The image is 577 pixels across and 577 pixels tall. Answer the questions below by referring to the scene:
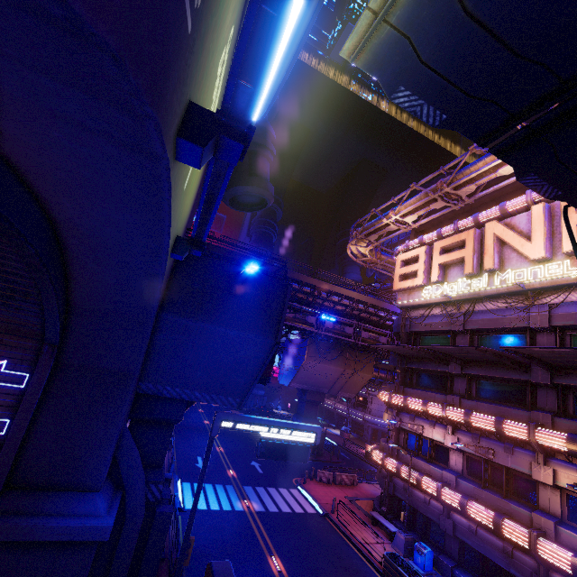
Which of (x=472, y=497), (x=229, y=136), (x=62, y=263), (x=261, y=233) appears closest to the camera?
(x=229, y=136)

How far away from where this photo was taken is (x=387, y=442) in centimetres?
2380

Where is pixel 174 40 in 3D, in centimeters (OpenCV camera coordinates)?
(-86, -186, 217)

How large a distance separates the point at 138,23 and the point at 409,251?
86.3ft

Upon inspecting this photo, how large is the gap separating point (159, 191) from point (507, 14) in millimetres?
6149

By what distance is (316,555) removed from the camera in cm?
1659

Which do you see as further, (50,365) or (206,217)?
(50,365)

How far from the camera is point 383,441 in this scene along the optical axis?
24500 millimetres

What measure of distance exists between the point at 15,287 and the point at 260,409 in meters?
50.9

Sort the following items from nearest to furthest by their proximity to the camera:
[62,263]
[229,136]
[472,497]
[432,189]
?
[229,136] < [62,263] < [472,497] < [432,189]

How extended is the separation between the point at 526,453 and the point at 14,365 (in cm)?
2283

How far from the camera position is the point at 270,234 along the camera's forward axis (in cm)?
6638

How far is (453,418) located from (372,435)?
120 ft

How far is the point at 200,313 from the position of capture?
37.9 feet

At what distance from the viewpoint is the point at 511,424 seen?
15305 mm

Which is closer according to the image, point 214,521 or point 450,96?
point 450,96

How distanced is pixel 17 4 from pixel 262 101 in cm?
1016

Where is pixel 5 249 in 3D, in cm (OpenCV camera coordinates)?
(-675, -94, 689)

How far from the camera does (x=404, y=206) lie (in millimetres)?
23906

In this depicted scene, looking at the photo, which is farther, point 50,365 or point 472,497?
point 472,497

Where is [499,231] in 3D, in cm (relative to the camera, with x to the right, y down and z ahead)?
(1321, -359, 1811)

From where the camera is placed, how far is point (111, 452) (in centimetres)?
993

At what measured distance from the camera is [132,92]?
5.81ft
